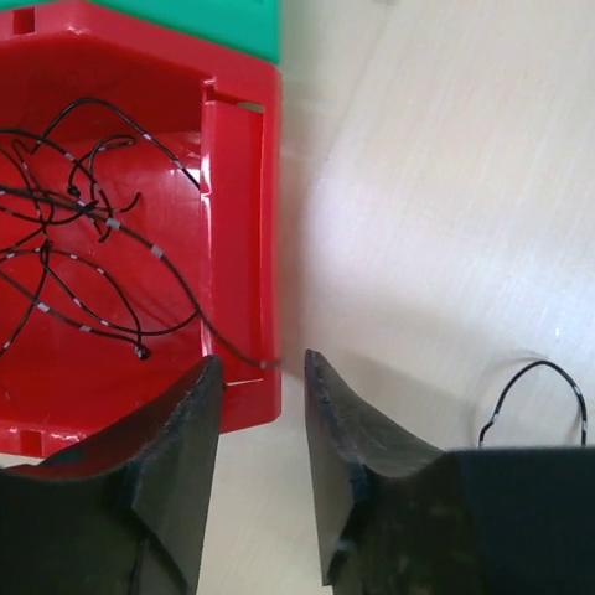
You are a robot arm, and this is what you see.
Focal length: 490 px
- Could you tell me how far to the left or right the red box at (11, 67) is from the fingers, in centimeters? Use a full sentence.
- For the fingers to line up with the red box at (11, 67), the hand should shift 7.3 centimeters left.
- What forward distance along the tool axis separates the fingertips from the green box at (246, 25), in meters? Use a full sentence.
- In the gripper's forward direction, the gap from the tips to the green box at (246, 25) measures 0.077 meters.
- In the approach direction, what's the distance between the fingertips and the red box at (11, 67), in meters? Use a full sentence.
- Looking down the gripper's axis, the fingertips are behind the red box at (11, 67) by 0.062 meters.
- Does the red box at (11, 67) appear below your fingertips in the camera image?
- No.
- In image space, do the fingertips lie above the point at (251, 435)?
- Yes.
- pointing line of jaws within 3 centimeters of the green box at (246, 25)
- no
